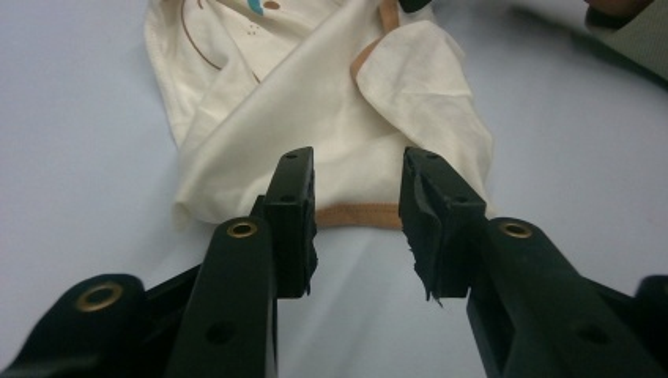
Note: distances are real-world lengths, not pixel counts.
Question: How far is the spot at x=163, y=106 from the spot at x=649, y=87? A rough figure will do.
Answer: 14 inches

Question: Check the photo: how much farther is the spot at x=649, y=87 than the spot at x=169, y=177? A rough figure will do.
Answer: 4 inches

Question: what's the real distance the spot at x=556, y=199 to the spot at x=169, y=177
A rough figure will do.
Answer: 8 inches

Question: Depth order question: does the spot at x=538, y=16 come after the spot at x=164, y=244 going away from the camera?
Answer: yes

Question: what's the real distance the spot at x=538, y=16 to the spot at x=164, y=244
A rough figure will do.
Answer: 14 inches

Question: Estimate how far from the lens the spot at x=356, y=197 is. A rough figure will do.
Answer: 6 inches

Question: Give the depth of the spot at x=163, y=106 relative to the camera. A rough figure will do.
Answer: 7 inches

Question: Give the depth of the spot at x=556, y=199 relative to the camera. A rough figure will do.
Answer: 8 inches

